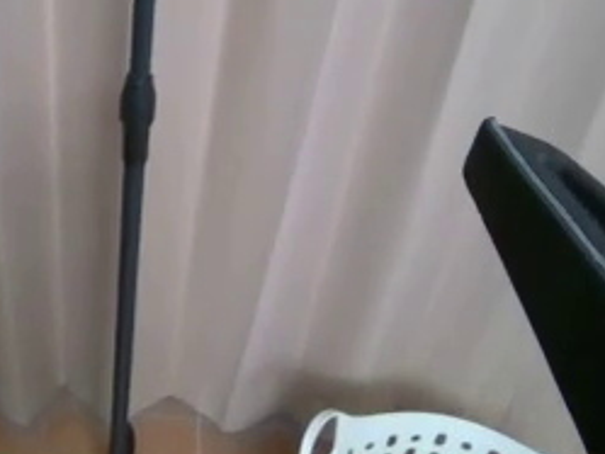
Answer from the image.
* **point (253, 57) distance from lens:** 0.99 m
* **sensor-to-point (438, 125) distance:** 1.03 m
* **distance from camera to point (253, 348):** 1.29 m
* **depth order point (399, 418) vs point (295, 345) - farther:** Point (295, 345)
